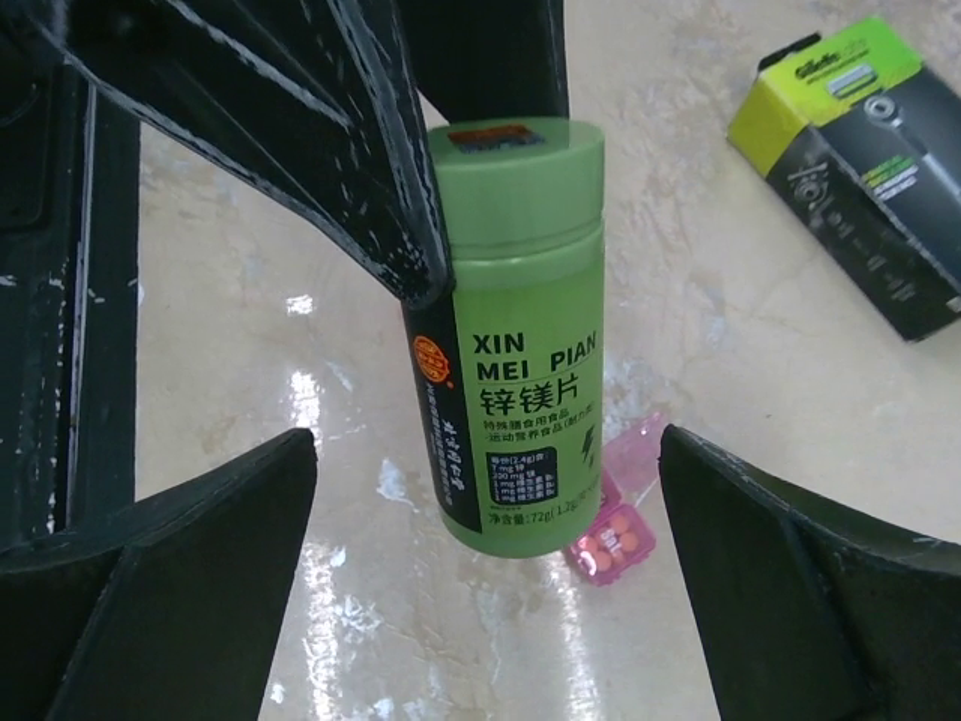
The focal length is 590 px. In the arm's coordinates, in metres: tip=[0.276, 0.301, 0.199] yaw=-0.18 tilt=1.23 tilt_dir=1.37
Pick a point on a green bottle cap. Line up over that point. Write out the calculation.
Green bottle cap: pixel (521, 179)
Going straight down, the gripper lands at: (486, 440)
Gap right in the image: about 0.005 m
Gap up in the image: about 0.036 m
Image right, in the arm's axes = (cos(yaw), sin(yaw)) = (cos(-0.18), sin(-0.18)) = (0.984, -0.179)
Image up, in the arm's axes = (-sin(yaw), cos(yaw)) = (0.179, 0.984)
Move = gap right * image right + gap up * image up = 0.005 * (0.984, -0.179) + 0.036 * (0.179, 0.984) = (0.011, 0.035) m
New position = tip + move = (0.276, 0.301) + (0.011, 0.035) = (0.287, 0.336) m
Length of the move = sqrt(0.011^2 + 0.035^2) = 0.037 m
Lined up before moving (within 0.02 m)? 0.037 >= 0.02, so no
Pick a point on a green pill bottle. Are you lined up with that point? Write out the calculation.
Green pill bottle: pixel (508, 349)
Going straight down, the gripper lands at: (486, 440)
Gap right in the image: about 0.004 m
Gap up in the image: about 0.013 m
Image right, in the arm's axes = (cos(yaw), sin(yaw)) = (cos(-0.18), sin(-0.18)) = (0.984, -0.179)
Image up, in the arm's axes = (-sin(yaw), cos(yaw)) = (0.179, 0.984)
Move = gap right * image right + gap up * image up = 0.004 * (0.984, -0.179) + 0.013 * (0.179, 0.984) = (0.006, 0.012) m
New position = tip + move = (0.276, 0.301) + (0.006, 0.012) = (0.282, 0.313) m
Length of the move = sqrt(0.006^2 + 0.012^2) = 0.013 m
Lined up (within 0.02 m)? 0.013 < 0.02, so yes
